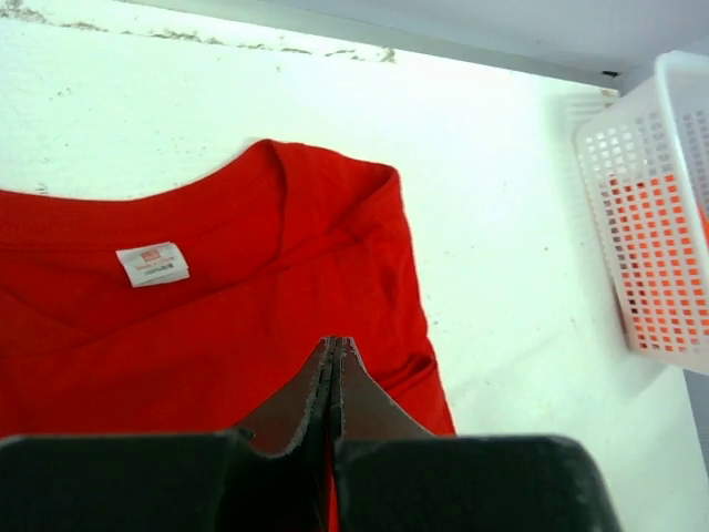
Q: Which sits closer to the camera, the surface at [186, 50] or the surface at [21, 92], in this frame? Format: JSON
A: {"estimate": "surface at [21, 92]"}
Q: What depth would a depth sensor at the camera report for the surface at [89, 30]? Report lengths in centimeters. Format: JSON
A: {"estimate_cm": 21.1}
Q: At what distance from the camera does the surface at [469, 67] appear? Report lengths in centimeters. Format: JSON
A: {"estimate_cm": 39.4}
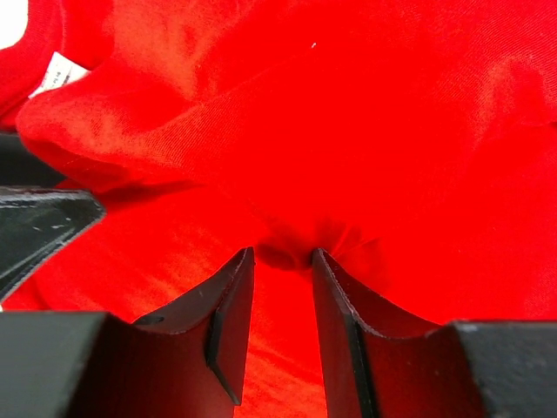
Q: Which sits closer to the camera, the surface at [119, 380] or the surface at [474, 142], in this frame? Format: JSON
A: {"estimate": "surface at [119, 380]"}
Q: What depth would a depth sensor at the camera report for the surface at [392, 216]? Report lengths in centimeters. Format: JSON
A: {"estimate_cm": 13.8}
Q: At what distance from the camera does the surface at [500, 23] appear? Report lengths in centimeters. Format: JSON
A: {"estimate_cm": 10.9}
